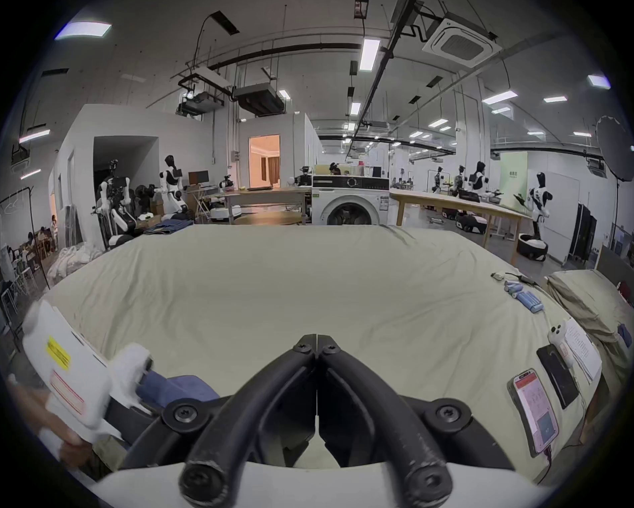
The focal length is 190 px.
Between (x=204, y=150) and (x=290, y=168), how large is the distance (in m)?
2.94

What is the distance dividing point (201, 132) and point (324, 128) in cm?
527.7

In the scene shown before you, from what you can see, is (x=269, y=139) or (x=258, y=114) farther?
(x=269, y=139)

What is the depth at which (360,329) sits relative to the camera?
314 mm

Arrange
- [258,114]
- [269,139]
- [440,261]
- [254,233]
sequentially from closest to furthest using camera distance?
[440,261], [254,233], [258,114], [269,139]

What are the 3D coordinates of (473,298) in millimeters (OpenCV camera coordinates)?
(391, 113, 361)

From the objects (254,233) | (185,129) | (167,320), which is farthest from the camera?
(185,129)

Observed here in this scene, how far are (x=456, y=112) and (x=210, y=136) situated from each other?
27.687ft

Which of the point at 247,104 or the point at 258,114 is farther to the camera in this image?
the point at 258,114

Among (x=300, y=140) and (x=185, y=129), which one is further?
(x=300, y=140)

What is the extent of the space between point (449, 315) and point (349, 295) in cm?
22.8

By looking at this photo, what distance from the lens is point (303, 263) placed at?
562 mm

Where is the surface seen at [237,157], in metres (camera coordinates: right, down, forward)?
(-2.718, -3.263, 5.563)

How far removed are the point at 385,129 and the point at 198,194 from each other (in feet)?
25.34

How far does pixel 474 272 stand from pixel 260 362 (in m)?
0.66

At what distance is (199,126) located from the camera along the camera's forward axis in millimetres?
4285

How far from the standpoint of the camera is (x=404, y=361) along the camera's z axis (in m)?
0.24

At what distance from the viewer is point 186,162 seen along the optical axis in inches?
164.64

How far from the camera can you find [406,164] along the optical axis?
6.74m

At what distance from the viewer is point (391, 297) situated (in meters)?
0.40

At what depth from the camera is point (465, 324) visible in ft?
0.95

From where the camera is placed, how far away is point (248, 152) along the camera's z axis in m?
5.66

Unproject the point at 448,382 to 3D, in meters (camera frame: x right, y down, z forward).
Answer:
(0.192, 0.188, 0.190)
